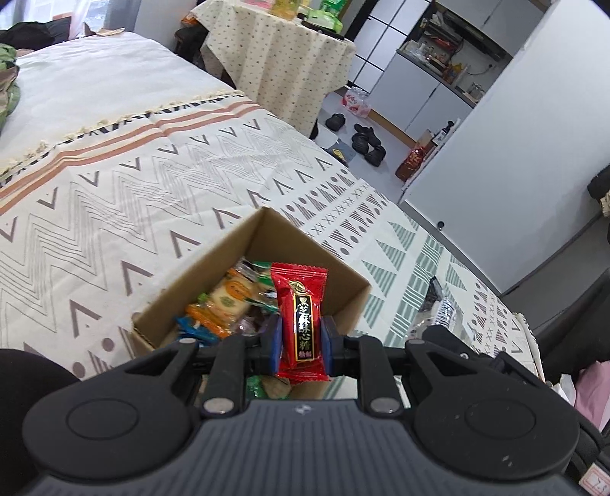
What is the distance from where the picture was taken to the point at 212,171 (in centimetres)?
46.6

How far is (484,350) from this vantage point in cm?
48.4

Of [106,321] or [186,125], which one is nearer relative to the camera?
[106,321]

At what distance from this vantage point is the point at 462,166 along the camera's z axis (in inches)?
52.89

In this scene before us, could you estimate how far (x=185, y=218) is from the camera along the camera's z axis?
37.6cm

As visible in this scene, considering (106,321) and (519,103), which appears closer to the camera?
(106,321)

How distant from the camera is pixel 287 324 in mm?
135

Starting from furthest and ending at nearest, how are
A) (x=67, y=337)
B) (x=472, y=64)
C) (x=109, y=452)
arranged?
(x=472, y=64), (x=67, y=337), (x=109, y=452)

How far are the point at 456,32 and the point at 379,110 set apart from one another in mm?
1275

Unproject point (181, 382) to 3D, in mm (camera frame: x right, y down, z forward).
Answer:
(-35, 37, 70)

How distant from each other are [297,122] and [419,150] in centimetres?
119.5

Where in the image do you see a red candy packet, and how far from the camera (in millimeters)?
[300,320], 136 millimeters

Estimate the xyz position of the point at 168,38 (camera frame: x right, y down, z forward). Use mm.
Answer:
(-744, -1192, 1103)

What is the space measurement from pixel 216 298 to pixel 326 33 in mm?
857

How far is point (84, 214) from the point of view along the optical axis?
0.30 meters

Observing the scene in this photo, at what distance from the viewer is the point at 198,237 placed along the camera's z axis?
0.37 metres

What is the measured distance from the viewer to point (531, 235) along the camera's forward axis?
1243 millimetres

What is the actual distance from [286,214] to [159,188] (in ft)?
0.70
